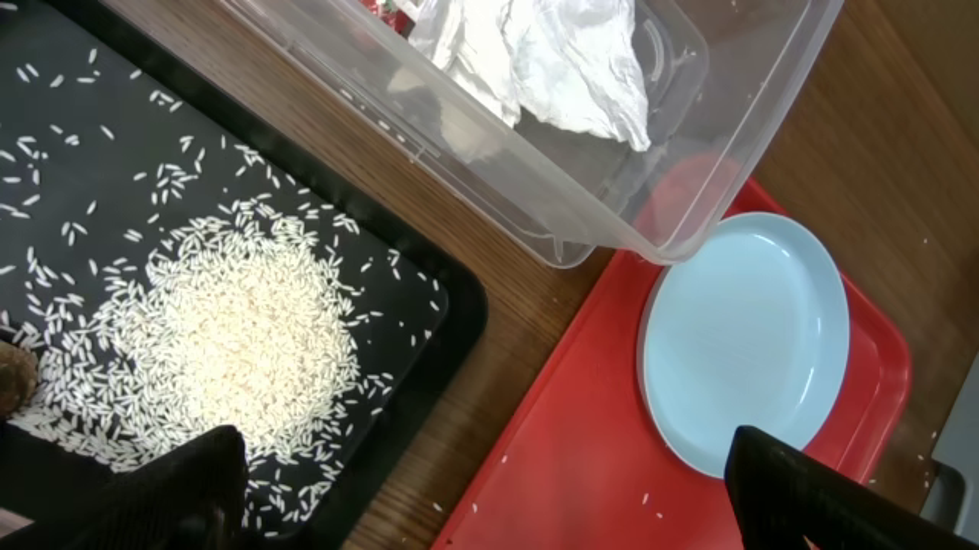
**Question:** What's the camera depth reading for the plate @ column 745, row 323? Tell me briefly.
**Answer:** Close to 0.358 metres.

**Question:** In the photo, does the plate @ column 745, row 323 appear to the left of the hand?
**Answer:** nope

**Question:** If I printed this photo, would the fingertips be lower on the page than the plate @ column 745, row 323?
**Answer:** Yep.

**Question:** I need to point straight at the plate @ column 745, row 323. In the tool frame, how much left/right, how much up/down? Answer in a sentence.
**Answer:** Move the gripper 0.185 metres right and 0.116 metres down.

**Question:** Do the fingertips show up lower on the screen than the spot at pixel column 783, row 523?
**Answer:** Nope.

